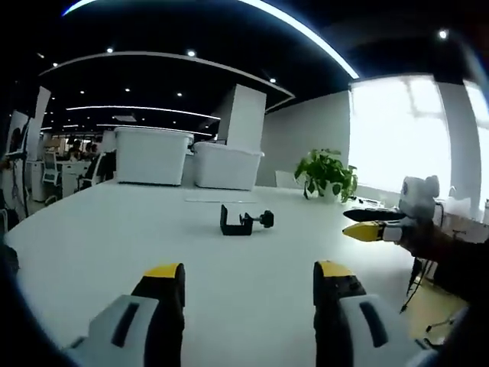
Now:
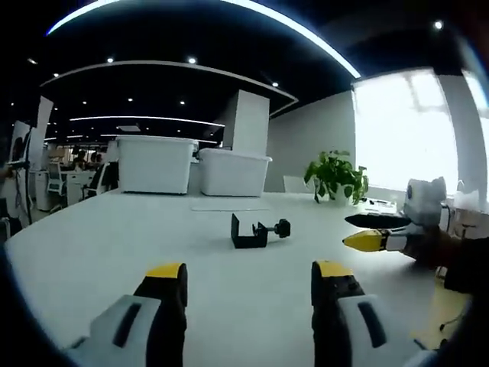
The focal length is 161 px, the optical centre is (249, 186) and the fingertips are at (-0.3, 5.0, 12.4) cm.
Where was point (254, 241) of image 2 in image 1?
[240, 230]
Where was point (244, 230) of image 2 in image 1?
[232, 219]
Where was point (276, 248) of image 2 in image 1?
[261, 236]
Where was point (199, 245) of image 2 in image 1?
[191, 235]
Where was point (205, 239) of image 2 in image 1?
[197, 229]
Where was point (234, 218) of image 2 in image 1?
[223, 208]
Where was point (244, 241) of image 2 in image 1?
[231, 230]
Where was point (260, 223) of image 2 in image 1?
[247, 213]
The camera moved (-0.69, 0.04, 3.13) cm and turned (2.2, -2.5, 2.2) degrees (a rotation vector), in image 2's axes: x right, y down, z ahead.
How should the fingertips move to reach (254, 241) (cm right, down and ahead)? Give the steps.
Same point in image 1: (240, 230)
Lens distortion: small
Without the rotation = (240, 230) rotated by (-2.2, 2.5, -2.2) degrees = (249, 237)
Parallax in x = 249 - 254 = -5 px, too small to triangulate
Depth ≈ 26.5 cm
Right of the camera ≈ 0.8 cm
Down from the camera ≈ 9.5 cm
Offset = (right, down, depth) - fingertips = (0.8, 9.5, 26.5) - (-0.3, 5.0, 12.4) = (1.1, 4.5, 14.1) cm
Would the fingertips close on that exact spot? no
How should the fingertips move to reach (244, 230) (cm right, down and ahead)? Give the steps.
Same point in image 1: (232, 219)
Lens distortion: small
Without the rotation = (232, 219) rotated by (-2.2, 2.5, -2.2) degrees = (240, 226)
Parallax in x = 240 - 244 = -4 px, too small to triangulate
Depth ≈ 35.6 cm
Right of the camera ≈ -1.0 cm
Down from the camera ≈ 10.0 cm
Offset = (right, down, depth) - fingertips = (-1.0, 10.0, 35.6) - (-0.3, 5.0, 12.4) = (-0.7, 5.0, 23.2) cm
Would the fingertips close on that exact spot? no
